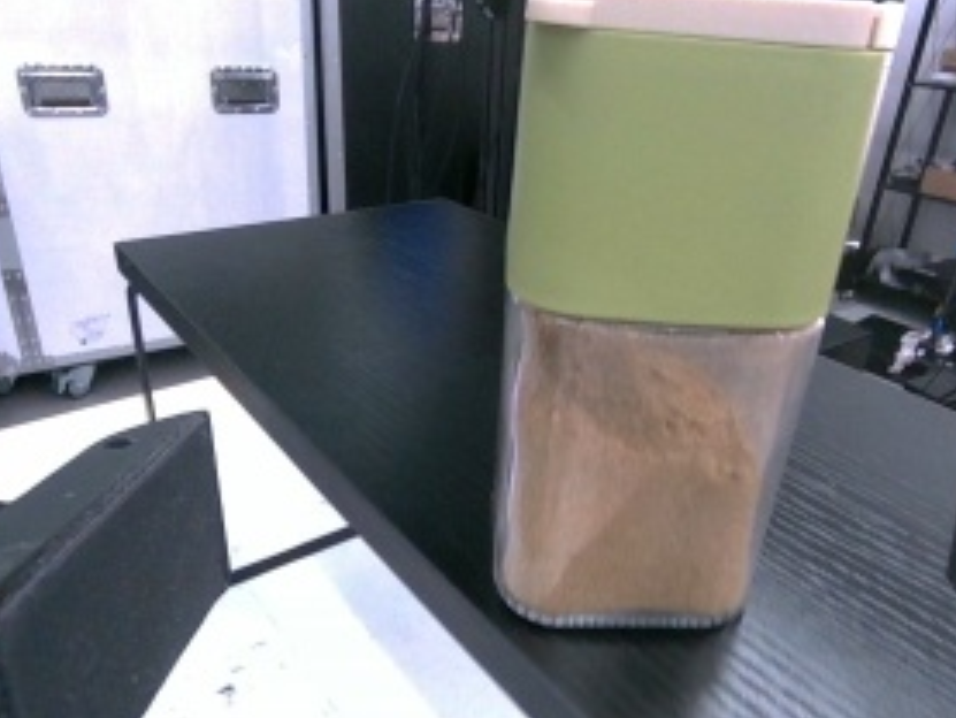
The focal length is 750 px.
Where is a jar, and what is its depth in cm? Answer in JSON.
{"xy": [674, 305], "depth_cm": 13.0}
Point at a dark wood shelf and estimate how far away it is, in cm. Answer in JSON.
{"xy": [357, 326], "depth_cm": 30.0}
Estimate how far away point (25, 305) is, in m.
1.742
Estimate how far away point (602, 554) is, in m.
0.155
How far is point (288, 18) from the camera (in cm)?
184.8
